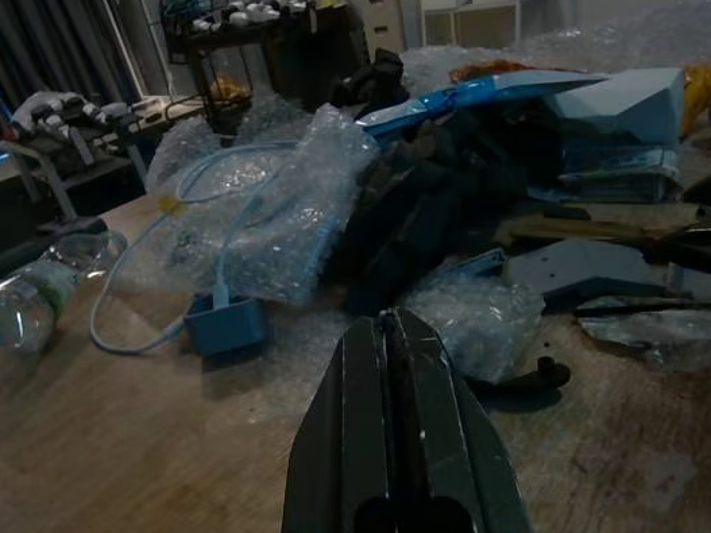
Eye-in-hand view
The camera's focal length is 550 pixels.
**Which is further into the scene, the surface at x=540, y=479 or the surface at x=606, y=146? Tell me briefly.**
That's the surface at x=606, y=146.

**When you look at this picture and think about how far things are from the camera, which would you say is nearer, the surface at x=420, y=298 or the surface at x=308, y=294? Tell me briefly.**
The surface at x=420, y=298 sits closer.

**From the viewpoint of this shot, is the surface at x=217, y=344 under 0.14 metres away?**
no

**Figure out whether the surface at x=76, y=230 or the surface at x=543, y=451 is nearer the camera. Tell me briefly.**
That's the surface at x=543, y=451.

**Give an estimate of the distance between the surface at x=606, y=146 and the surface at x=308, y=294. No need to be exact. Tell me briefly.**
I get 0.29 metres.

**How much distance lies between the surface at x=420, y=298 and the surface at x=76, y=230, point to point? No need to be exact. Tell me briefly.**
Around 0.34 metres, point to point.

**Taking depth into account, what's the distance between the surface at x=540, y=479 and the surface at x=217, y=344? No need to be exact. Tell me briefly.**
roughly 0.18 metres

